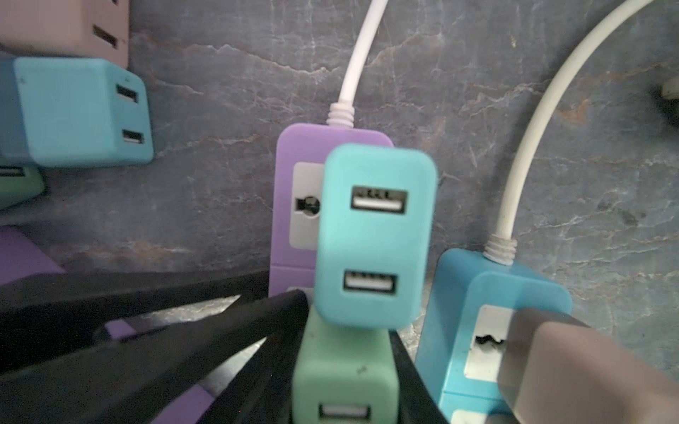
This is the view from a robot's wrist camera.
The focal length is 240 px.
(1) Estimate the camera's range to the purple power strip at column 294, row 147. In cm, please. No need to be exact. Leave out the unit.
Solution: 10
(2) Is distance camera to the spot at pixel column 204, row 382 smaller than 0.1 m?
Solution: no
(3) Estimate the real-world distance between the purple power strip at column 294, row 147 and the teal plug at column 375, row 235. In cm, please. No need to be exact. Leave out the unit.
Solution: 6
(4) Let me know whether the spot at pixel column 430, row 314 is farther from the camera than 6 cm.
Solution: yes
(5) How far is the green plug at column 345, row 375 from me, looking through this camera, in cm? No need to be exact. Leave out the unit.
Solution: 6
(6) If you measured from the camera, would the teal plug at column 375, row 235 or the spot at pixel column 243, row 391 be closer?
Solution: teal plug at column 375, row 235
